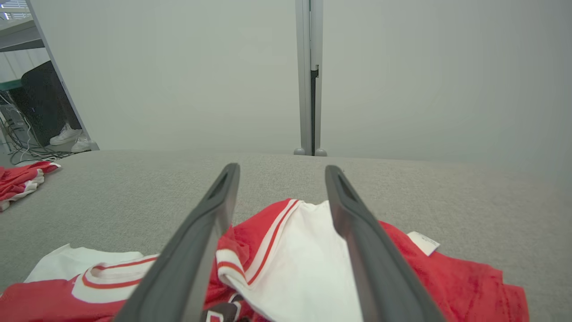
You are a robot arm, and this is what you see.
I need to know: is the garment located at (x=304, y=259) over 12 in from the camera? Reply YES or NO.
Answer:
NO
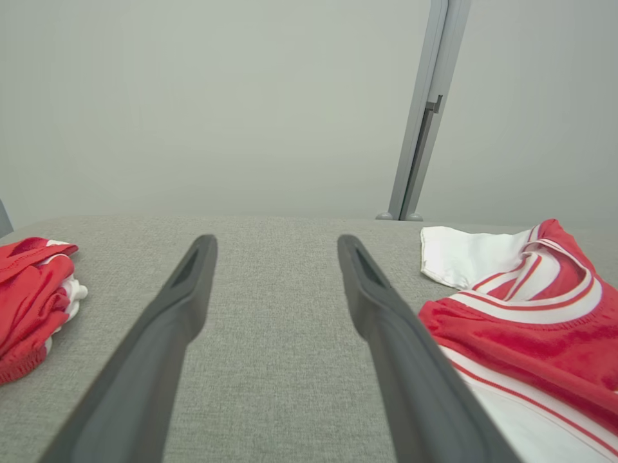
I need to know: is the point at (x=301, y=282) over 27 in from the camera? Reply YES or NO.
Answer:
NO
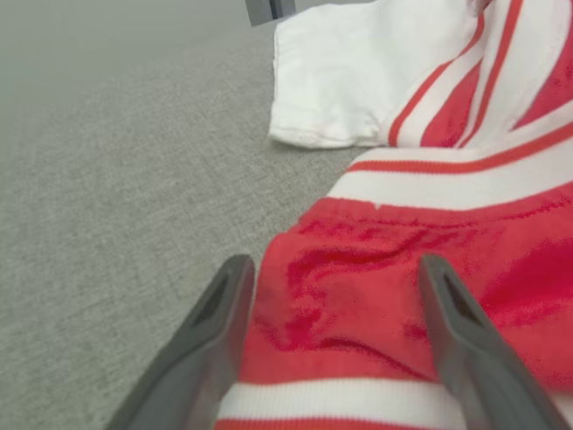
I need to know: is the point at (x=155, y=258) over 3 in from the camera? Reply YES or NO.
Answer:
YES
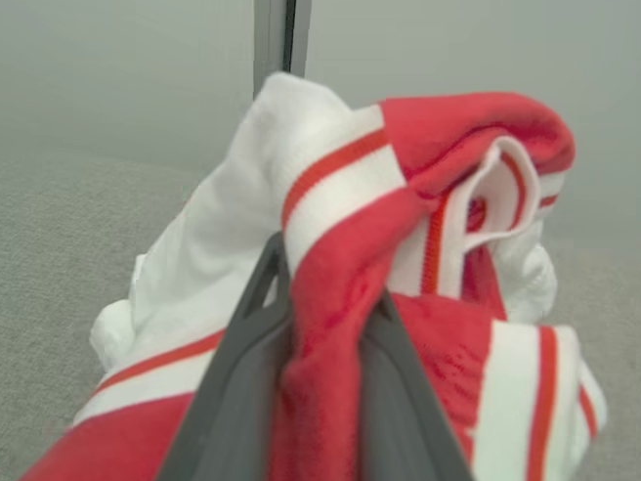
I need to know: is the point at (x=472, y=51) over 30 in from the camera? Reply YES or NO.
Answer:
NO
